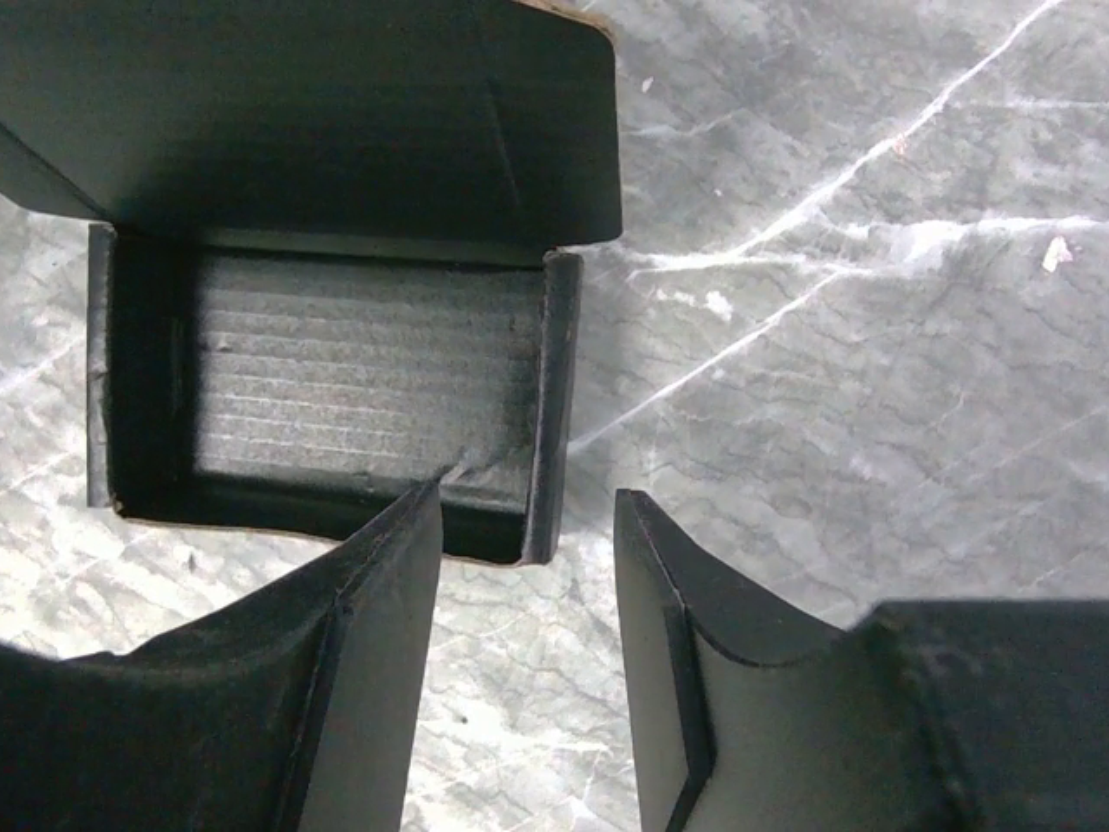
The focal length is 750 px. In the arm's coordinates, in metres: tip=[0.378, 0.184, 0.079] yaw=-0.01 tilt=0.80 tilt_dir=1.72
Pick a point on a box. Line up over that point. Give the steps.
Box: at (337, 165)
Spot straight below the gripper: (578, 458)
Offset right in the picture ≈ -0.044 m
Offset up in the picture ≈ 0.071 m
Picture right, in the arm's axes = (cos(yaw), sin(yaw)) = (cos(-0.01), sin(-0.01)) = (1.000, -0.010)
Picture up, in the arm's axes = (-sin(yaw), cos(yaw)) = (0.010, 1.000)
Move = offset right × picture right + offset up × picture up = -0.044 × (1.000, -0.010) + 0.071 × (0.010, 1.000) = (-0.043, 0.071) m
Target = tip + move = (0.378, 0.184) + (-0.043, 0.071) = (0.335, 0.255) m
Distance to move = √((-0.043)² + 0.071²) = 0.083 m
Lined up before moving (within 0.02 m)? 0.083 ≥ 0.02, so no
